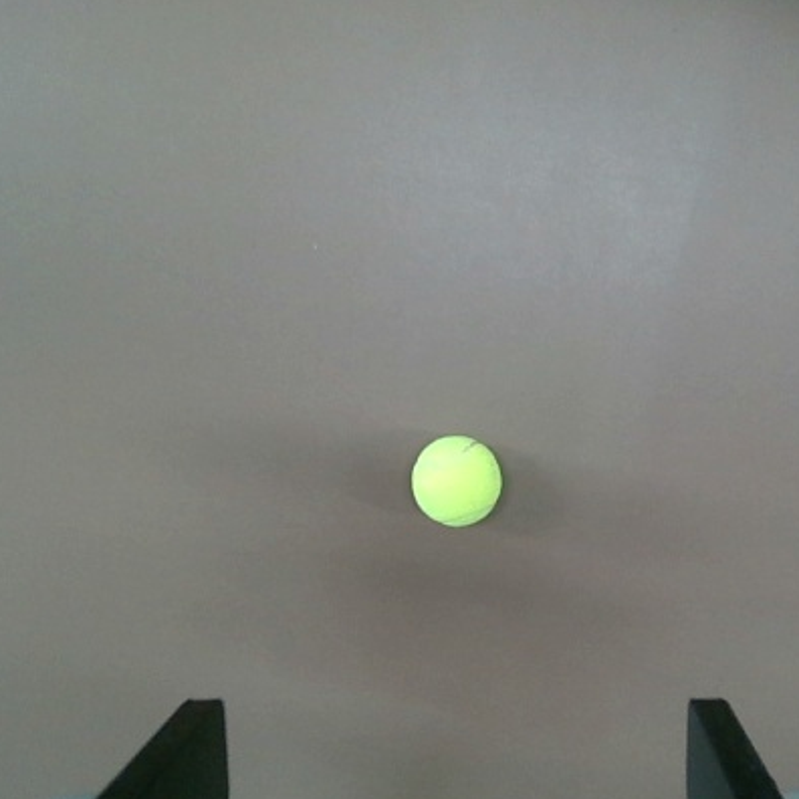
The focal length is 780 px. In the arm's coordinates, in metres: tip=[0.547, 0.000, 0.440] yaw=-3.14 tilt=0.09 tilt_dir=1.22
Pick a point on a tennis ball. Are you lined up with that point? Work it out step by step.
Tennis ball: at (454, 473)
Where the gripper would land: (513, 397)
Gap right in the image ≈ -0.041 m
Gap up in the image ≈ -0.046 m
Image right, in the arm's axes = (cos(yaw), sin(yaw)) = (cos(-3.14), sin(-3.14)) = (-1.000, -0.002)
Image up, in the arm's axes = (-sin(yaw), cos(yaw)) = (0.002, -1.000)
Move = gap right × image right + gap up × image up = -0.041 × (-1.000, -0.002) + (-0.046) × (0.002, -1.000) = (0.041, 0.046) m
New position = tip + move = (0.547, 0.000) + (0.041, 0.046) = (0.588, 0.046) m
Distance to move = √(0.041² + 0.046²) = 0.062 m
Lined up (within 0.02 m)? 0.062 ≥ 0.02, so no
